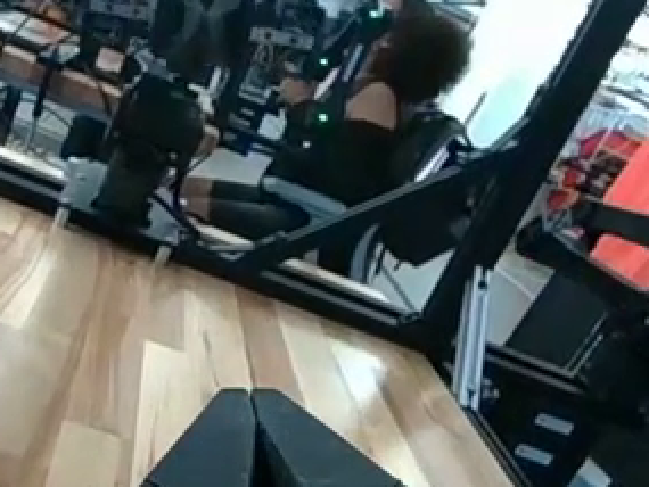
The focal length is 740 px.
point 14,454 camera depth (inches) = 14.0
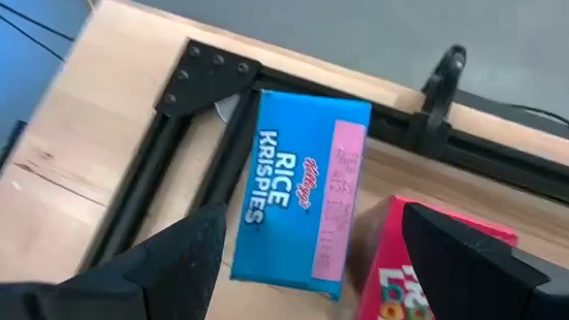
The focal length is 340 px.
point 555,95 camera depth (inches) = 41.4
